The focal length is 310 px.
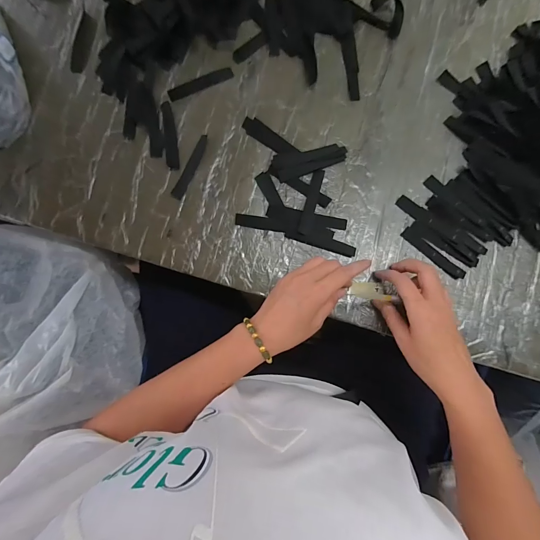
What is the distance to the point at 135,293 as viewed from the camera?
0.552 metres

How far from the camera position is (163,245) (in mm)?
403

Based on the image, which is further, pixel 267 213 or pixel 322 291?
pixel 267 213

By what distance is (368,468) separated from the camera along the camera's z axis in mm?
232

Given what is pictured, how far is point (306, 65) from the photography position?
430 mm

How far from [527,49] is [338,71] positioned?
0.815 ft

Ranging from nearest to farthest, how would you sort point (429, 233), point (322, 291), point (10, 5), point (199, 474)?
point (199, 474)
point (322, 291)
point (429, 233)
point (10, 5)

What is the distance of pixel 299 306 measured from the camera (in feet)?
1.091

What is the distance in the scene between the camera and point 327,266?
1.150ft

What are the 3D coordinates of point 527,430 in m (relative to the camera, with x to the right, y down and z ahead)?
(0.376, 0.235, 0.456)

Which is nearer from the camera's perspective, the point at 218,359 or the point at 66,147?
the point at 218,359

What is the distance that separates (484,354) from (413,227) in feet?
0.575

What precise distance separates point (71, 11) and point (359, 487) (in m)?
0.654

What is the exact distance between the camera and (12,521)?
185mm

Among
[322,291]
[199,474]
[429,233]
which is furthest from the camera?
[429,233]

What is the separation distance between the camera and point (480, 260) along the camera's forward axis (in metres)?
0.392

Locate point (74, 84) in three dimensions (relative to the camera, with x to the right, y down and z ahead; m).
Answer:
(-0.270, -0.256, 0.431)

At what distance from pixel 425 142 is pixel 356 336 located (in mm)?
347

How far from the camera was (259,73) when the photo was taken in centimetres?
42.9

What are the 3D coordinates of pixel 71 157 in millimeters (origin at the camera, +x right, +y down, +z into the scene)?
(-268, -152, 421)

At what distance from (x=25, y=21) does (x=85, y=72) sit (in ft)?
0.378

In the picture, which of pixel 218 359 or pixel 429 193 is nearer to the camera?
pixel 218 359

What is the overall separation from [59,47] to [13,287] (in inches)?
13.39
